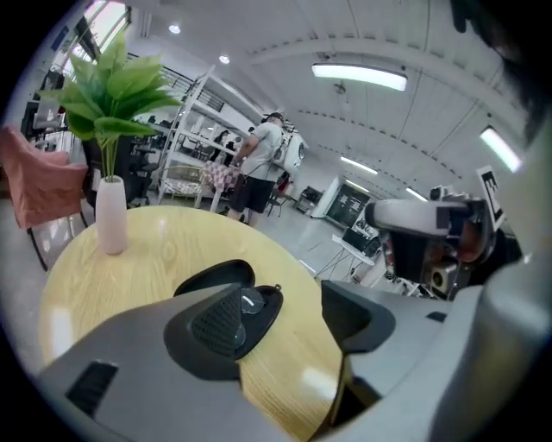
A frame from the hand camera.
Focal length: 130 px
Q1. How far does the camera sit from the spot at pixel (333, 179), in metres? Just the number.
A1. 4.968

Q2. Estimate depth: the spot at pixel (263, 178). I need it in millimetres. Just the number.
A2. 1371

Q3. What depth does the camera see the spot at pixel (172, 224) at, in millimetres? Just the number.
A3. 297

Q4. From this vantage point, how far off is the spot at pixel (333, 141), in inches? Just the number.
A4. 143.6

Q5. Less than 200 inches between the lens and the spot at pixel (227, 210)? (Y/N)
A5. Y.

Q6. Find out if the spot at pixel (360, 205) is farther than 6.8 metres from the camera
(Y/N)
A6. N.

